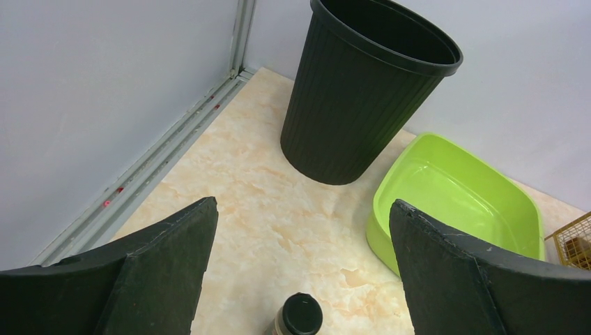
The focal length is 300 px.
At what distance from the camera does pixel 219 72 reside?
73.0cm

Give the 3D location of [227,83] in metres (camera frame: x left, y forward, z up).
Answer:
(0.181, 0.746, 0.208)

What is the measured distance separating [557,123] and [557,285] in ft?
2.73

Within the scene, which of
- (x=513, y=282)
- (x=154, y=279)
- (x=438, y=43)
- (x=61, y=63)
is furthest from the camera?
(x=438, y=43)

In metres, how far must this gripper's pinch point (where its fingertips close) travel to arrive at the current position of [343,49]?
0.29

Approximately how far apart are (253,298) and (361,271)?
17.1 cm

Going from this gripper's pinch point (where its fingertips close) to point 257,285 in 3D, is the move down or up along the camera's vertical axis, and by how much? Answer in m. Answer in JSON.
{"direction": "down", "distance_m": 0.136}

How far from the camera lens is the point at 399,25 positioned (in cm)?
52.6

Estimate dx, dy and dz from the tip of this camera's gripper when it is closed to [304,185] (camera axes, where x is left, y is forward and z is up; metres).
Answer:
(-0.007, 0.393, -0.012)

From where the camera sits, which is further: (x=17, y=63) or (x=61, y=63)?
(x=61, y=63)

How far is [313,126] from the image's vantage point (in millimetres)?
486

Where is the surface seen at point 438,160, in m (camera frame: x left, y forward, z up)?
(-0.311, 0.674, 0.015)

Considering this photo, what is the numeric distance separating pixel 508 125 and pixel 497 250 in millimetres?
767

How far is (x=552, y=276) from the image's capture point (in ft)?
0.19

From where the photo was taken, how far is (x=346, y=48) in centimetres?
37.7

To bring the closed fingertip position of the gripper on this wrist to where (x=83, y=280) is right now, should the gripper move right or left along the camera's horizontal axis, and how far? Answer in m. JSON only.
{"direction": "left", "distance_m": 0.044}

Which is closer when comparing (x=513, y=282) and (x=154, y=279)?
(x=513, y=282)

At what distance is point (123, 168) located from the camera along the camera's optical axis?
1.628 feet

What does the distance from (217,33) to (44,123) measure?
1.314 feet

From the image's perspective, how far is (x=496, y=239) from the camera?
59.7cm

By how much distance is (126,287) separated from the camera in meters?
0.07

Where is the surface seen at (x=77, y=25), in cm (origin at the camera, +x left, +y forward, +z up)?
(22.7, 30.4, 14.5)

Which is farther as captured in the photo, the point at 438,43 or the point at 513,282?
the point at 438,43

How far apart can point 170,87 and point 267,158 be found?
0.22 metres

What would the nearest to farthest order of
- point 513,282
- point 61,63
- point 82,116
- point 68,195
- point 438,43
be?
point 513,282
point 61,63
point 82,116
point 68,195
point 438,43

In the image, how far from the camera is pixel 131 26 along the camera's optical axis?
37.9 cm

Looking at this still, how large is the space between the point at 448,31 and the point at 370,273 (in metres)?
0.51
